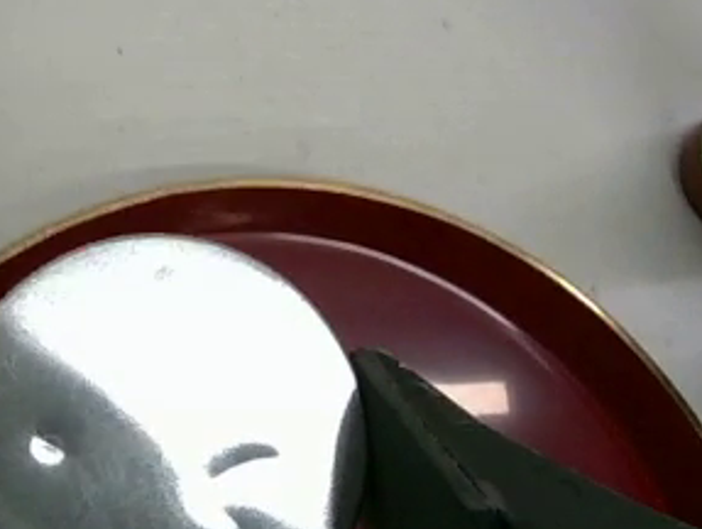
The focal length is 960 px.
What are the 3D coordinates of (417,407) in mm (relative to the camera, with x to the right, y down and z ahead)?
(8, 17, 117)

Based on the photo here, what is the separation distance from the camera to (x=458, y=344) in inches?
12.88

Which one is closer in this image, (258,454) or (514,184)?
(258,454)

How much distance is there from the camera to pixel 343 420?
0.417ft

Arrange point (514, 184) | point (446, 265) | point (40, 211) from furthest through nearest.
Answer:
point (514, 184) > point (446, 265) > point (40, 211)

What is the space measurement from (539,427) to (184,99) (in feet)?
0.530

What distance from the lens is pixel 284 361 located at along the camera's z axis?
126mm

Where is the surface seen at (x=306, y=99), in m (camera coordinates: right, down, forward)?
(-0.016, -0.058, 0.340)

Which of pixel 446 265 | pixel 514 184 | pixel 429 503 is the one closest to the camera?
pixel 429 503

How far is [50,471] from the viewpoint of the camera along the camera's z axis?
0.114 m

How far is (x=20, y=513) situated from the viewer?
113 millimetres

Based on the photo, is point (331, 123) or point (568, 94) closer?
point (331, 123)

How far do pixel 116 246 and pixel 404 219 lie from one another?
0.634 ft

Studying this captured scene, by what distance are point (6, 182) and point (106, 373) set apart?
200 millimetres

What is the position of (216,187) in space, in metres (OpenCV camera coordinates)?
(-0.042, -0.024, 0.293)

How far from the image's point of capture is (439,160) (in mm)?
349

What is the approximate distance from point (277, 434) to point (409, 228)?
20.0cm

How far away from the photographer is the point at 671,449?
1.067ft

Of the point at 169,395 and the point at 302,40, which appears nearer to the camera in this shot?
the point at 169,395

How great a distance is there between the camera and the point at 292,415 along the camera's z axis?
12.4cm

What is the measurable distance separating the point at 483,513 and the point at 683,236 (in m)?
0.306

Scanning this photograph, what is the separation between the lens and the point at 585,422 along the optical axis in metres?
0.333

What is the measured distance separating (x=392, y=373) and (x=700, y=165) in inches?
10.43
